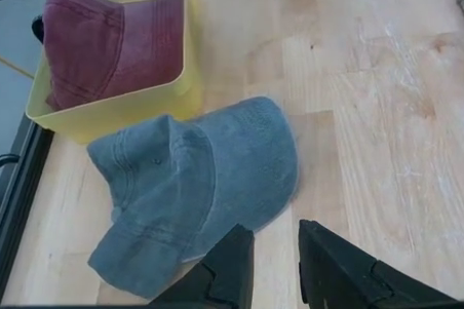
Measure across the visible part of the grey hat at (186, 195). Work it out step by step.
Actual size ≈ 16.5 cm
Endpoints: (114, 220), (297, 159)
Size in pixels = √((297 - 114)² + (220 - 159)²) = 193 px
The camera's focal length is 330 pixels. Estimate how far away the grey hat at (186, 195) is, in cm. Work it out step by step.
Distance from the camera = focal length · actual size / size in pixels = 330 · 16.5 / 193 = 28.2 cm
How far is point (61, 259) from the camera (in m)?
0.343
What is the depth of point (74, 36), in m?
0.366
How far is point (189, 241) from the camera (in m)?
0.284
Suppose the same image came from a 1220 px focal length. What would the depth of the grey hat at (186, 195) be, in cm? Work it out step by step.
Distance from the camera = focal length · actual size / size in pixels = 1220 · 16.5 / 193 = 104.3 cm
